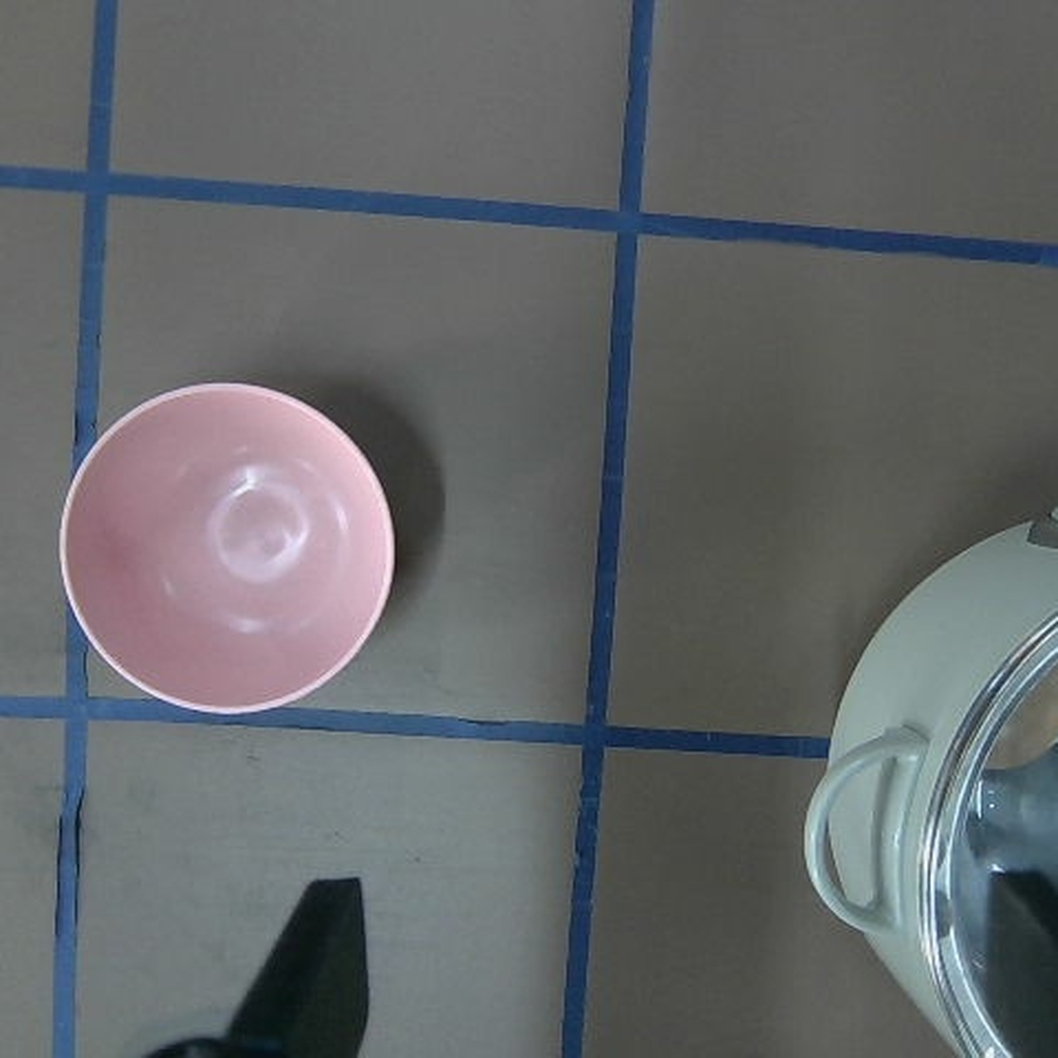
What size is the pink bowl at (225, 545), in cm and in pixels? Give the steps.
Actual size ≈ 13.4 cm
Edge pixels: (60, 547), (393, 547)
Apparent size = 393 − 60 = 333 px
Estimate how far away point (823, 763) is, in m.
0.482
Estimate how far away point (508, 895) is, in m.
0.481
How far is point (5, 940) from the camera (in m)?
0.474
